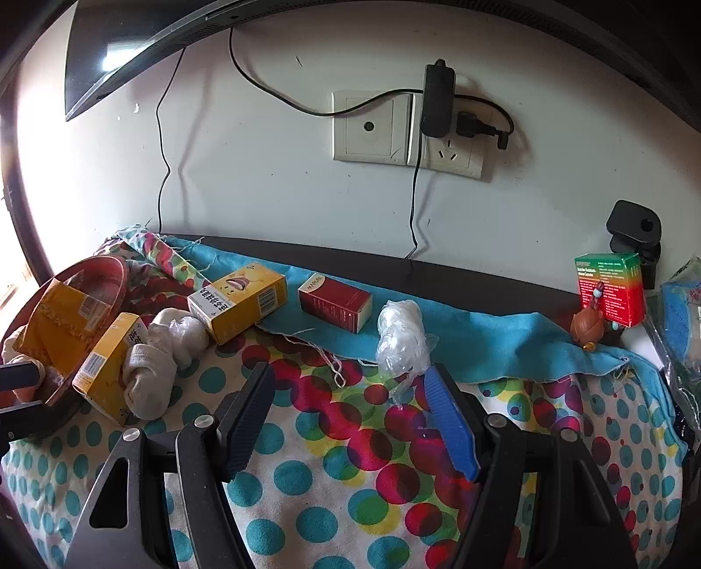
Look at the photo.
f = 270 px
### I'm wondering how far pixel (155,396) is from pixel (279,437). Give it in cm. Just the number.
9.6

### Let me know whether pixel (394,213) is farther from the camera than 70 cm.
no

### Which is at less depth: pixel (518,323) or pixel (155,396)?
pixel (155,396)

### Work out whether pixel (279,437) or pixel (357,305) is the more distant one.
pixel (357,305)

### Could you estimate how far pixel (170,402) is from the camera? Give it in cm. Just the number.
17.0

